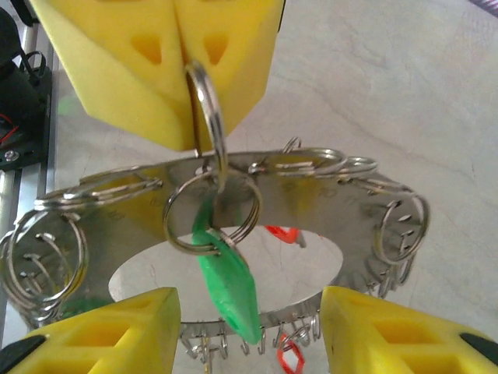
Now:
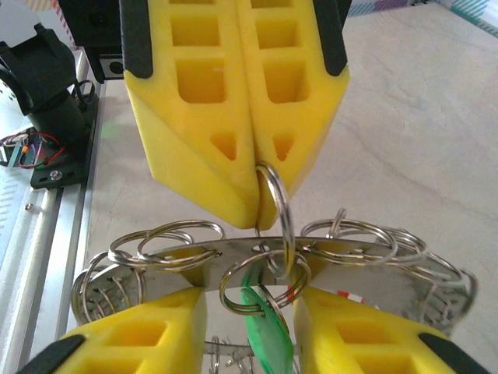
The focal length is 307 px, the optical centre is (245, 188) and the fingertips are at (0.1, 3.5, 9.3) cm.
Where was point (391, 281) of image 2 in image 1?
[347, 209]
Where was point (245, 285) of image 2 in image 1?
[197, 228]
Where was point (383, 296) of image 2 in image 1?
[343, 230]
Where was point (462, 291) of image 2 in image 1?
[416, 219]
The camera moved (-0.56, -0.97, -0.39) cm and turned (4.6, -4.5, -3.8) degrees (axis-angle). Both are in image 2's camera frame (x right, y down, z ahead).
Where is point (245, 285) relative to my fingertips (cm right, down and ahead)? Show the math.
In image 1: (197, 228)
Lens distortion: small
Without the rotation = (197, 228) rotated by (-4.6, 4.5, 3.8) degrees = (218, 250)
Parallax in y = 250 - 285 = -35 px
Pixels from centre = 250 - 188 = 62 px
Depth = (focal length * move down - pixels from centre * move ahead) / parallax = (307 * (-0.97) - 62 * (-0.39)) / (-35) = (-297.79 - (-24.18)) / (-35) = -273.61 / (-35) = 7.8 cm
Right of the camera = (x - centre x) * depth / focal length = (245 - 245) * 7.8 / 307 = 0.0 cm
Down from the camera = (y - centre y) * depth / focal length = (285 - 188) * 7.8 / 307 = 2.5 cm
Offset = (right, down, depth) - fingertips = (0.0, 2.5, 7.8) - (0.1, 3.5, 9.3) = (-0.1, -1.0, -1.5) cm
Between the fingers? maybe
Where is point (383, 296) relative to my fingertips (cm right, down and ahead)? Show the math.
In image 1: (343, 230)
Lens distortion: small
Without the rotation = (343, 230) rotated by (-4.6, 4.5, 3.8) degrees = (368, 265)
Parallax in y = 265 - 296 = -31 px
Pixels from centre = 265 - 188 = 77 px
Depth = (focal length * move down - pixels from centre * move ahead) / parallax = (307 * (-0.97) - 77 * (-0.39)) / (-31) = (-297.79 - (-30.03)) / (-31) = -267.76 / (-31) = 8.6 cm
Right of the camera = (x - centre x) * depth / focal length = (383 - 245) * 8.6 / 307 = 3.9 cm
Down from the camera = (y - centre y) * depth / focal length = (296 - 188) * 8.6 / 307 = 3.0 cm
Offset = (right, down, depth) - fingertips = (3.9, 3.0, 8.6) - (0.1, 3.5, 9.3) = (3.8, -0.5, -0.7) cm
Between the fingers? maybe
